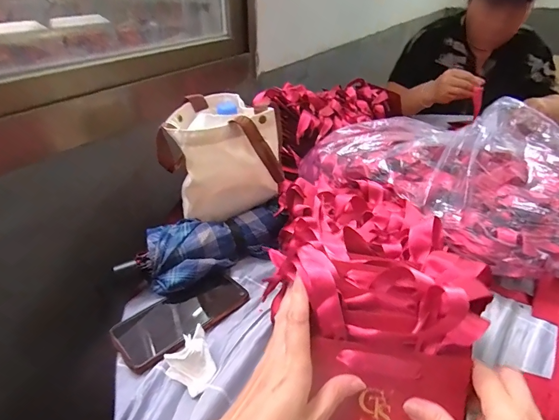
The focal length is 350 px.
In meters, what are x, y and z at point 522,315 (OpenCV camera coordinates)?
(0.309, 0.134, 0.453)

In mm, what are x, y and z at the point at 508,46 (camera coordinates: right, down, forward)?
(700, -498, 1111)

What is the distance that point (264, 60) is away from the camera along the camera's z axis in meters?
0.97

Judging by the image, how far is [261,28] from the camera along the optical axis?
90.6cm

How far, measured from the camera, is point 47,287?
1.871 ft

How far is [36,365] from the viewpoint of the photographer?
618 millimetres

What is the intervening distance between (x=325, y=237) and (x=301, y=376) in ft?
0.46

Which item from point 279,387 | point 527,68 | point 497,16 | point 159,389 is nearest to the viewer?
point 279,387

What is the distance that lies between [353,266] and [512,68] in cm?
113.8

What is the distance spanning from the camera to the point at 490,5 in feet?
3.09

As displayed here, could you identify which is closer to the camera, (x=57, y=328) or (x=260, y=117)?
(x=260, y=117)

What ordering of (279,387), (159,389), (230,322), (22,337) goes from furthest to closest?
(22,337) > (230,322) > (159,389) > (279,387)

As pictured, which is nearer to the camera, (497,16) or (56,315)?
(56,315)

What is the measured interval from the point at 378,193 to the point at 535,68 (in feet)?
3.14

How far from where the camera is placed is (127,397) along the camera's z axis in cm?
34.7

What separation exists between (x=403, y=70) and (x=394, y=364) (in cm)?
110.7

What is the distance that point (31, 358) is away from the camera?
23.97 inches

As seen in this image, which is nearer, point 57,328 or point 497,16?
point 57,328

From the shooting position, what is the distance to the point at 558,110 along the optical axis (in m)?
1.06

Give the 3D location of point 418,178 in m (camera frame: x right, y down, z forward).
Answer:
(0.206, -0.046, 0.530)

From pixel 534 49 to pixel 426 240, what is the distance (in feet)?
3.59

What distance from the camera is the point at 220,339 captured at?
16.14 inches

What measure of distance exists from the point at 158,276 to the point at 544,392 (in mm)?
446
